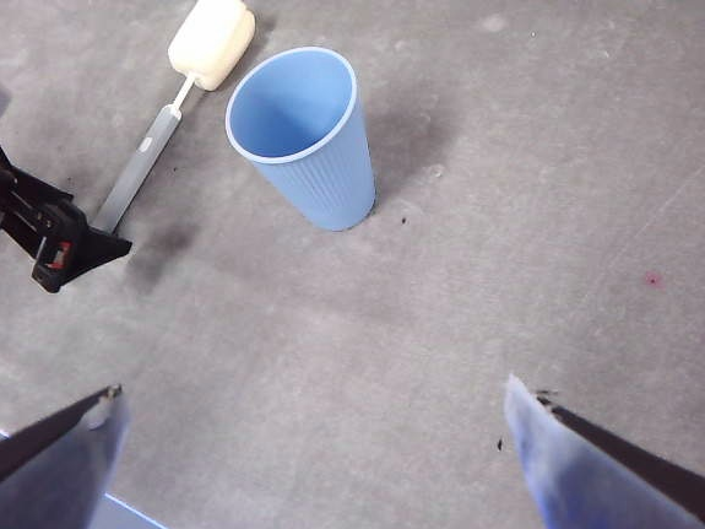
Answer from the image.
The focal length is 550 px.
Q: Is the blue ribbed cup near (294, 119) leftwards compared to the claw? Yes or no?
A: yes
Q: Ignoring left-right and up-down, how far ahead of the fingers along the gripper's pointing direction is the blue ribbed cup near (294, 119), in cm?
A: approx. 28.4 centimeters
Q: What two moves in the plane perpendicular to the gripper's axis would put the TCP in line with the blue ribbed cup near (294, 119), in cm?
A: 1.8 centimeters left, 4.6 centimeters up
